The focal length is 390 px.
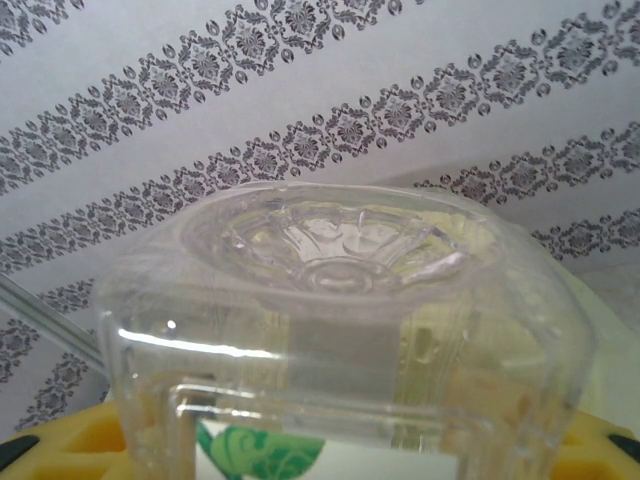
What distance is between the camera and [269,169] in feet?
1.722

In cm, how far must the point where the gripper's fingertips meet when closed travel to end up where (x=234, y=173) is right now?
47.6

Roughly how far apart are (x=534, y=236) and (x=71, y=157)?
0.660m

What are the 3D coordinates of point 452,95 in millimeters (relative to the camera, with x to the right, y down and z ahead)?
(145, -163, 429)

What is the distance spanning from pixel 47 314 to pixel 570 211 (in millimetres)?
976

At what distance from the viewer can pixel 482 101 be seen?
16.90 inches

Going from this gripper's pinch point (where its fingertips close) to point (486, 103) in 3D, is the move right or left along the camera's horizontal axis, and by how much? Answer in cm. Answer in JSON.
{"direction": "right", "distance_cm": 18.3}

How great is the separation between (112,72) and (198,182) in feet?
0.546

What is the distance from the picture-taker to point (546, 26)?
1.225 ft

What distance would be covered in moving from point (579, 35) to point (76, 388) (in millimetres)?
1067

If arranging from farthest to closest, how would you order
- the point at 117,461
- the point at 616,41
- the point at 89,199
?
the point at 89,199, the point at 616,41, the point at 117,461

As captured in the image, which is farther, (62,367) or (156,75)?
(62,367)

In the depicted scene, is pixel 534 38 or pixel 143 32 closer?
pixel 534 38

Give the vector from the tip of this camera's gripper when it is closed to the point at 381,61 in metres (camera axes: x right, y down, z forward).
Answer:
(0.064, -0.228, 0.320)

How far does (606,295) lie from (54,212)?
33.12 inches

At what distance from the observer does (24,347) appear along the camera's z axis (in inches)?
31.05

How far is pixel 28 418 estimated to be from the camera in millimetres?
768

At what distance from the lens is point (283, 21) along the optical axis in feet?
1.301

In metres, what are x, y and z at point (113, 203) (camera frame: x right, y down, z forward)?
(-0.317, -0.063, 0.599)

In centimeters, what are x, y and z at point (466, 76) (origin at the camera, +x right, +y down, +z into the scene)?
(15.5, -17.8, 41.4)

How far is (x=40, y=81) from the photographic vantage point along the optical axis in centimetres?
47.3

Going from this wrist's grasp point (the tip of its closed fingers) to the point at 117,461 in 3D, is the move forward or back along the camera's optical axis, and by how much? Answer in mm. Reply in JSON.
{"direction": "back", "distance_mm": 35}

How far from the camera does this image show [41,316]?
2.674 feet

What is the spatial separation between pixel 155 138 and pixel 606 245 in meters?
0.632

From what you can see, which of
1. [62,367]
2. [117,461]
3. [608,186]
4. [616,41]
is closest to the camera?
[117,461]

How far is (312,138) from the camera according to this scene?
0.486 m
